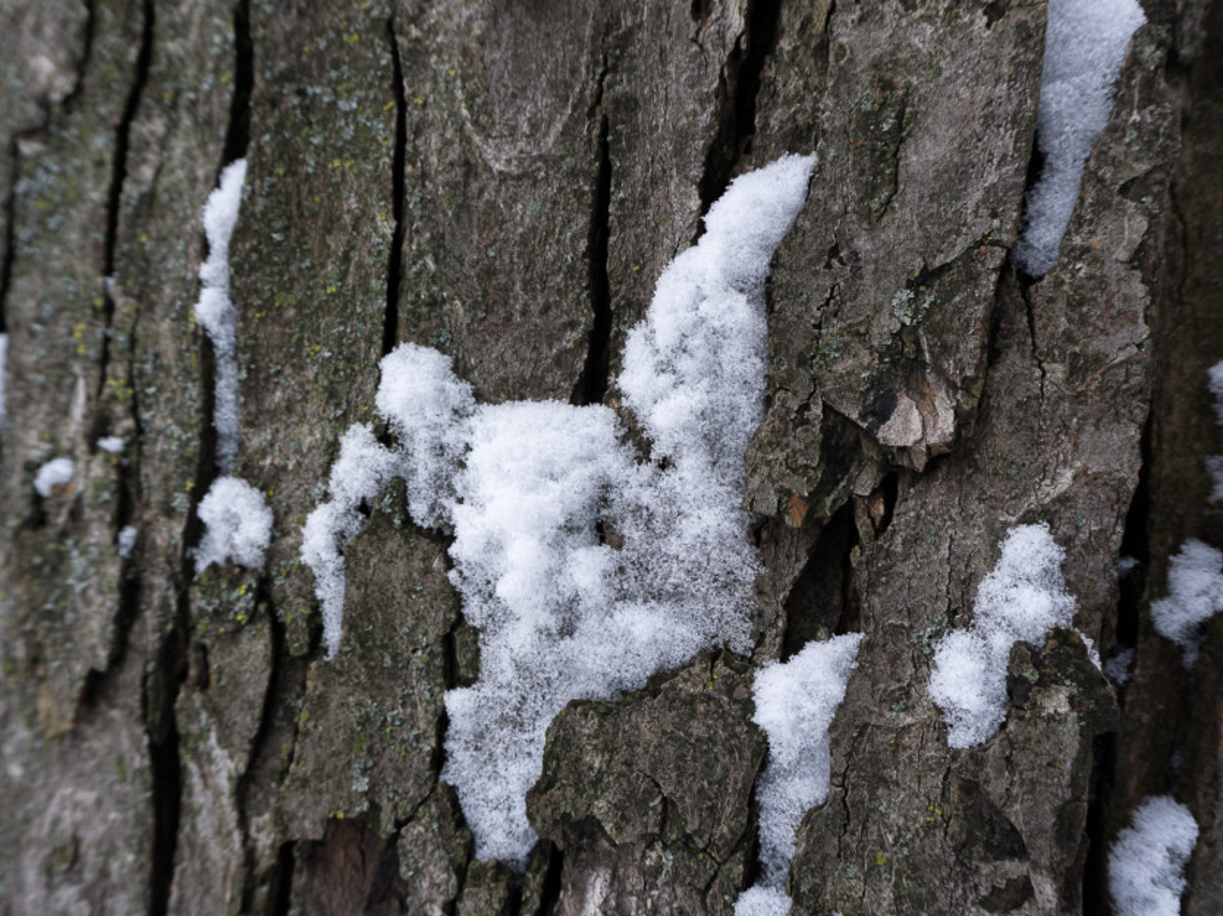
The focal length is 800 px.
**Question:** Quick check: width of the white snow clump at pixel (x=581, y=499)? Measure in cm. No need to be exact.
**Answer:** Around 7 centimeters, I'd say.

